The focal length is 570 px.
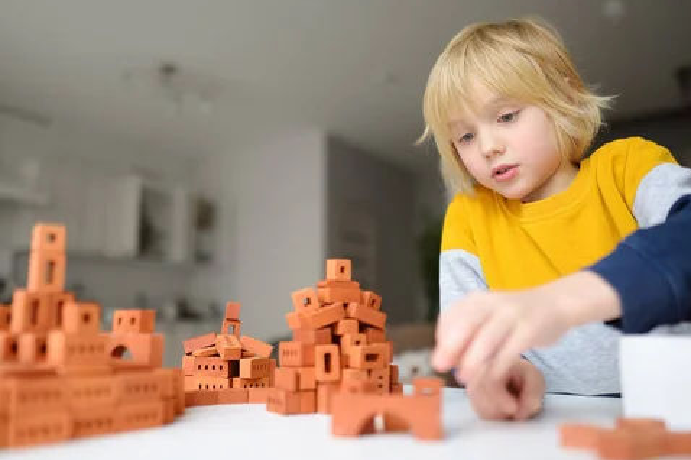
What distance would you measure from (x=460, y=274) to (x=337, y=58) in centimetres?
291

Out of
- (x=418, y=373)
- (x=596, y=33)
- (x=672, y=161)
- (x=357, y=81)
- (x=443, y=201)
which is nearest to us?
(x=672, y=161)

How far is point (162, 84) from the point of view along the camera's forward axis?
3.84 meters

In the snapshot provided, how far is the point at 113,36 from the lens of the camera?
320cm

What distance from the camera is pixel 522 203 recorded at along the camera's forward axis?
0.90 m

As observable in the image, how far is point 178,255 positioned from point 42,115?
1509 millimetres

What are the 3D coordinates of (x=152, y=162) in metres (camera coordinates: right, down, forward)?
(-1.79, -0.62, 5.28)

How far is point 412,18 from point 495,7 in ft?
1.42

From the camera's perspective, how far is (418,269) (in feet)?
19.8

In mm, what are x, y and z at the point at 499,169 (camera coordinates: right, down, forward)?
(211, -82, 787)

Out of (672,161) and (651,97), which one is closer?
(672,161)

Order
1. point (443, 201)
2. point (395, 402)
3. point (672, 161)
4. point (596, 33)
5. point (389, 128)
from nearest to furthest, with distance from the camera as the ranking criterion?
point (395, 402)
point (672, 161)
point (596, 33)
point (389, 128)
point (443, 201)

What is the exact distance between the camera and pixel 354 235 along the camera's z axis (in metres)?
5.24

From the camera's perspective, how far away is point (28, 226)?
158 inches

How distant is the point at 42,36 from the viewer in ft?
10.4

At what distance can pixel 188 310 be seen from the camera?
5.25 metres

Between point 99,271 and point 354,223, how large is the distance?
7.24 feet

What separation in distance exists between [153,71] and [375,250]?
264 cm

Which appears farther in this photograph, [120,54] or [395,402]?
[120,54]

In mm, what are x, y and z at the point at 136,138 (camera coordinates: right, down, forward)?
(-1803, -793, 4921)

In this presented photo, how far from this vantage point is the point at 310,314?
0.66 metres

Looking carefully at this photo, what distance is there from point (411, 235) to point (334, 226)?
1562 millimetres

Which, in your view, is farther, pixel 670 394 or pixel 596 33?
pixel 596 33
